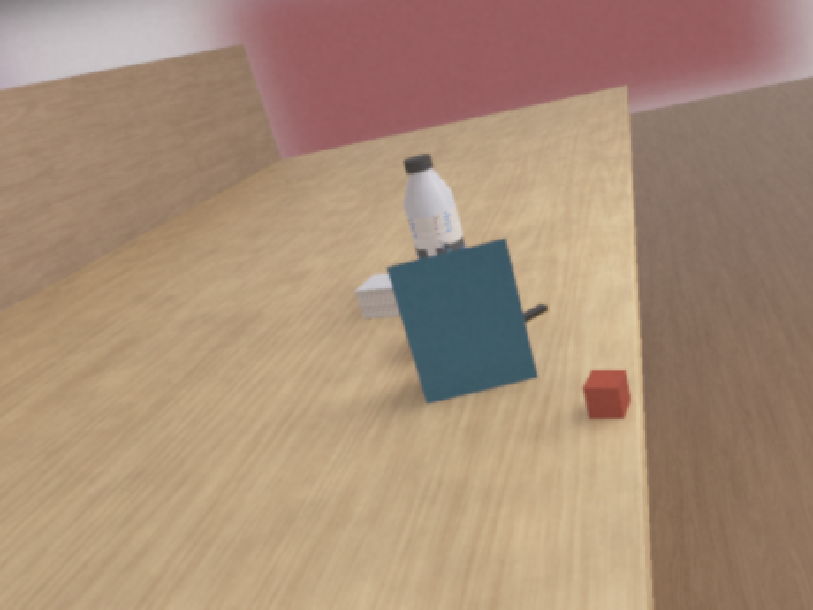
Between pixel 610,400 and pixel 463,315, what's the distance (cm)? 12.8
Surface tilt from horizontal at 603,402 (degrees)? 90
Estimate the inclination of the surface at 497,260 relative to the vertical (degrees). 0
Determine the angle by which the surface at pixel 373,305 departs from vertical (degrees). 0
